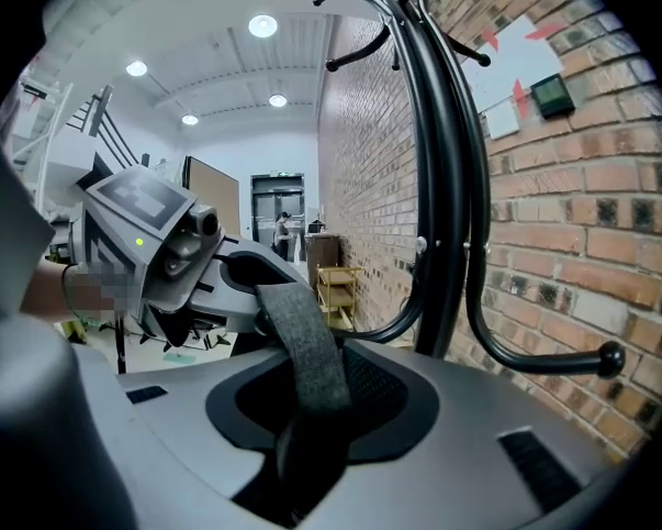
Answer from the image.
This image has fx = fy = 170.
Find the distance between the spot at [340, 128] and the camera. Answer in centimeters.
Looks like 175.9 cm.
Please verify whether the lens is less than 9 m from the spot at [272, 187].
Yes.
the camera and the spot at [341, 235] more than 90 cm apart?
Yes.
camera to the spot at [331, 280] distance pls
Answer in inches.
Approximately 56.6 in.
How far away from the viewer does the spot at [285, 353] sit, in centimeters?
The spot at [285, 353] sits about 8.8 cm away.
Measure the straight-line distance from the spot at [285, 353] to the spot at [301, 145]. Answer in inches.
The distance is about 231.1 in.
